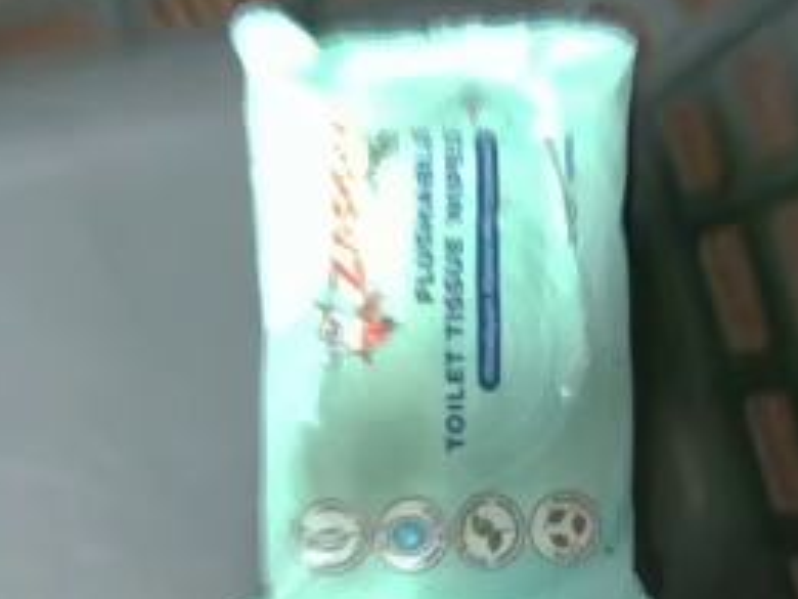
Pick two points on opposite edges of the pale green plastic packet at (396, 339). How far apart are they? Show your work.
Physical span ≈ 7.5 cm
Endpoints: (265, 339), (627, 339)
Apparent span = 627 - 265 = 362 px
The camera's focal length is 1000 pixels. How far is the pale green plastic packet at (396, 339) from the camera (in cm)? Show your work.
Depth = focal length · physical span / apparent span = 1000 · 7.5 / 362 = 20.7 cm
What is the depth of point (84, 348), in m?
0.205
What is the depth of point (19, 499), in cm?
20.1
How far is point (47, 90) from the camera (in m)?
0.198
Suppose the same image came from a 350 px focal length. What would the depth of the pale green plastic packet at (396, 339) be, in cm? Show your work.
Depth = focal length · physical span / apparent span = 350 · 7.5 / 362 = 7.3 cm
